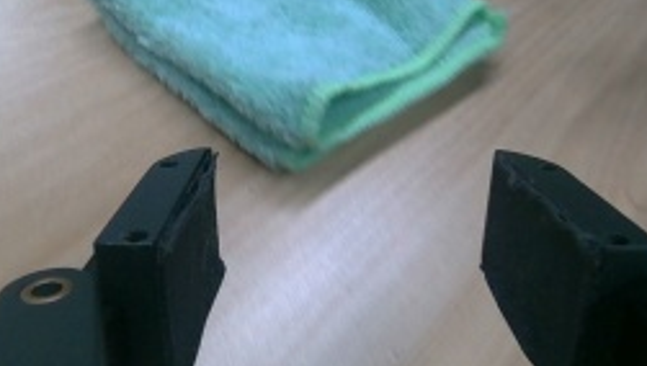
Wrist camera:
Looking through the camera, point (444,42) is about 22.4 centimetres away.
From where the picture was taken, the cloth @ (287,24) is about 22.6 centimetres away.
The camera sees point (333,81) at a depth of 19.8 centimetres.
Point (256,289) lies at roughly 16.9 centimetres from the camera.
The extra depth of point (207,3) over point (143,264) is 15.7 centimetres.
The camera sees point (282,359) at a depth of 15.7 centimetres.
